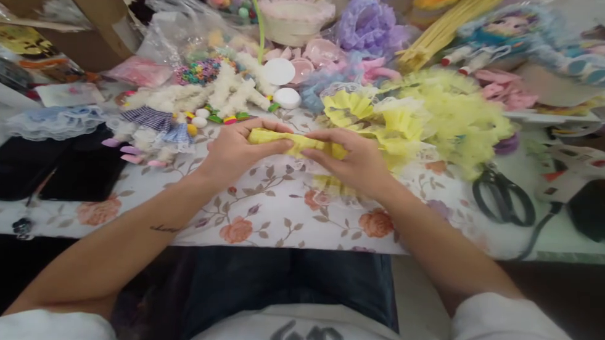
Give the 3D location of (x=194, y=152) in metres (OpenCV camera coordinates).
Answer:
(-0.152, -0.032, 0.264)

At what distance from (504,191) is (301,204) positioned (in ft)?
1.136

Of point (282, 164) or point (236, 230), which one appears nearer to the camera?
point (236, 230)

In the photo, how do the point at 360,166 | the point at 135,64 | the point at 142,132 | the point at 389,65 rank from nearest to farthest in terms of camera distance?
the point at 360,166 < the point at 142,132 < the point at 135,64 < the point at 389,65

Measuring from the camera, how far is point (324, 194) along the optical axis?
284 millimetres

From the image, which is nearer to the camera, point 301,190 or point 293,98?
point 301,190

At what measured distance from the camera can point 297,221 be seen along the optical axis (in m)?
0.268

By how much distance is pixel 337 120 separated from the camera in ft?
0.984

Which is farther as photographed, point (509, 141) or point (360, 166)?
point (509, 141)

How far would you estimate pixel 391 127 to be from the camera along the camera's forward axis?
276 mm

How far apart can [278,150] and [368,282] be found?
39.4 centimetres

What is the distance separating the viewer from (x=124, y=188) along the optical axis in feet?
0.820

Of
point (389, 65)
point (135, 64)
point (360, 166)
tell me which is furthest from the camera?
point (389, 65)

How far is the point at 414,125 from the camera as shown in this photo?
0.288 meters

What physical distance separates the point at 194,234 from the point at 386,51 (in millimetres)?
491

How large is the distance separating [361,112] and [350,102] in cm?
3.1

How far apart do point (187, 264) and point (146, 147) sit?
37.8 centimetres

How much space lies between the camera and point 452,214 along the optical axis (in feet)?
1.058

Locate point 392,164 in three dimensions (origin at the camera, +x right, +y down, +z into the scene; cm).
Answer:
(14.6, -1.2, 32.7)

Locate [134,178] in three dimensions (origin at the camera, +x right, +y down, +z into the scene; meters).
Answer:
(-0.231, 0.015, 0.256)

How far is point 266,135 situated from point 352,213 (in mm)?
185

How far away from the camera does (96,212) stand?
237 mm

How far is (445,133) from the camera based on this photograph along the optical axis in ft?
1.022
